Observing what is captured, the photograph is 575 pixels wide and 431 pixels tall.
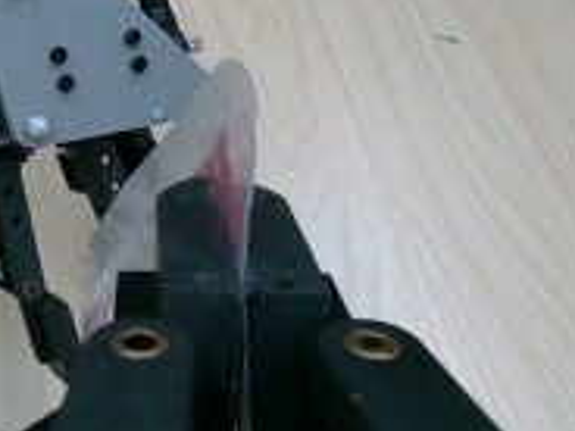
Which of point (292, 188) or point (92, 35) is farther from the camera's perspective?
point (292, 188)

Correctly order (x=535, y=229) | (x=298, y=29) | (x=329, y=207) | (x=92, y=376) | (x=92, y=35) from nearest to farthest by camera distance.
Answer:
(x=92, y=376), (x=92, y=35), (x=329, y=207), (x=535, y=229), (x=298, y=29)

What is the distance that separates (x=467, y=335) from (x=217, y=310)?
33.5cm

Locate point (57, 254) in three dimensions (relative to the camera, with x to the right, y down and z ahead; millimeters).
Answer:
(-126, 22, 358)

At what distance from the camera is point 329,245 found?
402 mm

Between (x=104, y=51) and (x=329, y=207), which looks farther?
(x=329, y=207)

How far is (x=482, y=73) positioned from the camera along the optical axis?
503mm

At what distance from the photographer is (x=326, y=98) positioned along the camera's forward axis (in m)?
0.459

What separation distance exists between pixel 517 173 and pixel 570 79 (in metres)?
0.103

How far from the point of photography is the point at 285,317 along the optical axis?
80mm

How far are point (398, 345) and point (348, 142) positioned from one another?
1.232 feet

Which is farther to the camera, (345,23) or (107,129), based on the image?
(345,23)

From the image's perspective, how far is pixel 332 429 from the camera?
0.233 feet

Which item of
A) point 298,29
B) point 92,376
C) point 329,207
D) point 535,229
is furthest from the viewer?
point 298,29

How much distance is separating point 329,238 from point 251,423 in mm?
324

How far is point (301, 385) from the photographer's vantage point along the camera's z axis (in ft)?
0.266

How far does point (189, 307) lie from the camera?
0.260ft

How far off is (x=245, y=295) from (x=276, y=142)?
13.97 inches

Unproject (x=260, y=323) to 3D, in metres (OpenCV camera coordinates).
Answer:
(-0.003, 0.012, 0.080)

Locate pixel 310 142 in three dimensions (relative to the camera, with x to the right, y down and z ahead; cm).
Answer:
(1.3, -4.7, 43.9)

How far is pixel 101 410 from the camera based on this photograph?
60 mm

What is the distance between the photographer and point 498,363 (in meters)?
0.390
